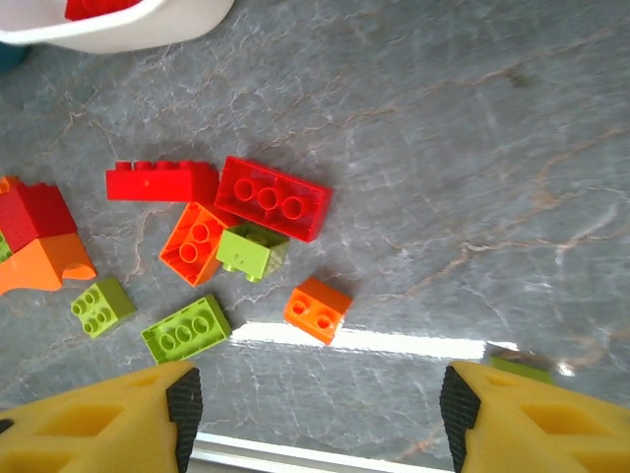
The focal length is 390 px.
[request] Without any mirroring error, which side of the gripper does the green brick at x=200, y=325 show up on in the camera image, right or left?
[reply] left
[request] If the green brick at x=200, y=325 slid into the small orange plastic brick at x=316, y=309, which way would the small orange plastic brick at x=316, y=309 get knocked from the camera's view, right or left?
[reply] right
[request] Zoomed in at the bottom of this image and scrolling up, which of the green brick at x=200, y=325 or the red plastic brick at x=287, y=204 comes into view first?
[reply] the green brick
